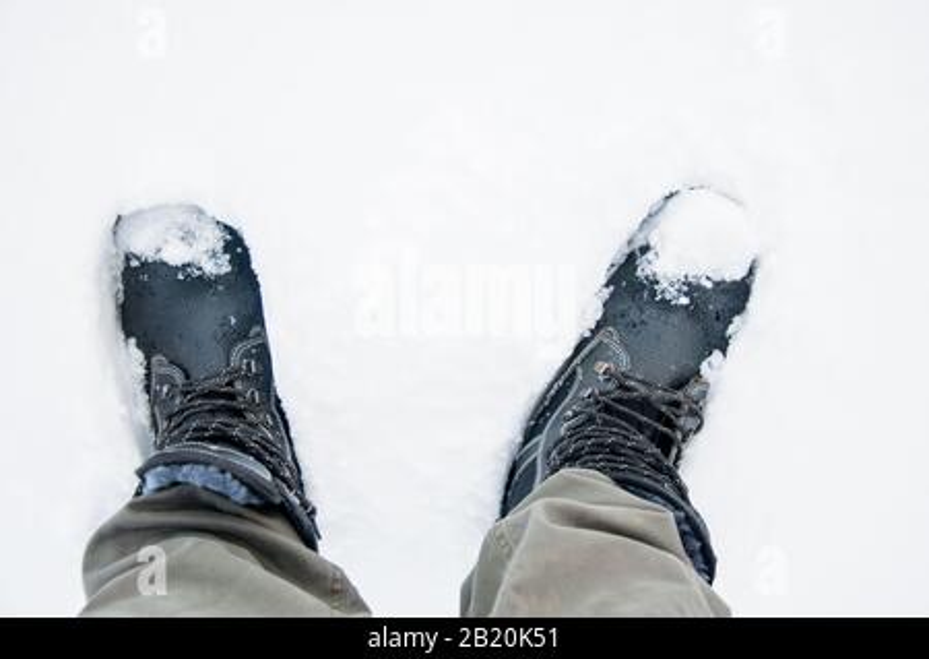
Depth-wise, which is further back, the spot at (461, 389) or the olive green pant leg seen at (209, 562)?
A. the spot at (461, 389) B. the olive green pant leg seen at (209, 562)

A

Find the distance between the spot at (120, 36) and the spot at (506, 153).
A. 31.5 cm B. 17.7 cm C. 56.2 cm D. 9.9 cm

A

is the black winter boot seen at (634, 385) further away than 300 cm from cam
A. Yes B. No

B

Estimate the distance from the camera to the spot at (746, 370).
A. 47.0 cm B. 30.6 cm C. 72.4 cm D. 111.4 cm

D

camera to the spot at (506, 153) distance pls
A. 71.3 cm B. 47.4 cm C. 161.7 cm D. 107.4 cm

D

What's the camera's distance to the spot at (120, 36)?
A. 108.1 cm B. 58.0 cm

A

